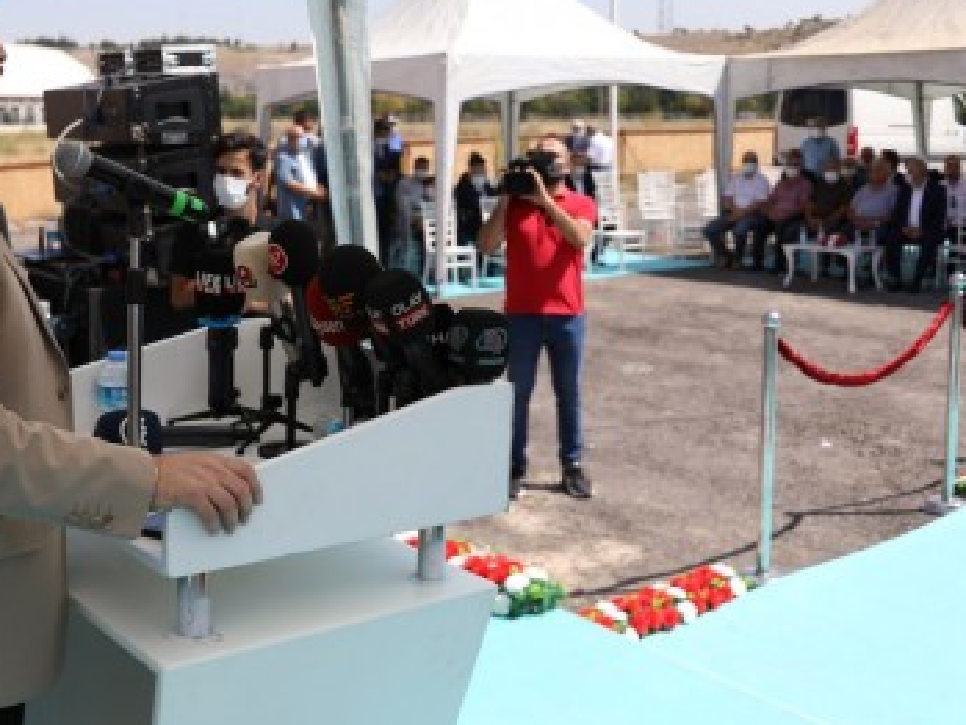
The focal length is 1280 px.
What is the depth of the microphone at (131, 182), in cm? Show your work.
Edges: (53, 149), (204, 217)
True size parallel to the image plane ~ 26.8 cm
Apparent size = sqrt((204 - 53)**2 + (217 - 149)**2) = 166 px
Distance from the camera = focal length * true size / apparent size = 1280 * 26.8 / 166 = 206.7 cm
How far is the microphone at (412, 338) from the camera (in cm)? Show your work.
Edges: (398, 268), (421, 399)
True size parallel to the image plane ~ 23.0 cm
Apparent size = sqrt((421 - 398)**2 + (399 - 268)**2) = 133 px
Distance from the camera = focal length * true size / apparent size = 1280 * 23.0 / 133 = 221.4 cm
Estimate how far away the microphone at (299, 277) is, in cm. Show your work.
Edges: (297, 220), (302, 379)
True size parallel to the image plane ~ 29.9 cm
Apparent size = sqrt((302 - 297)**2 + (379 - 220)**2) = 159 px
Distance from the camera = focal length * true size / apparent size = 1280 * 29.9 / 159 = 240.7 cm
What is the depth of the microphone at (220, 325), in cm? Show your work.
Edges: (219, 242), (219, 415)
True size parallel to the image plane ~ 34.8 cm
Apparent size = 415 - 242 = 173 px
Distance from the camera = focal length * true size / apparent size = 1280 * 34.8 / 173 = 257.5 cm
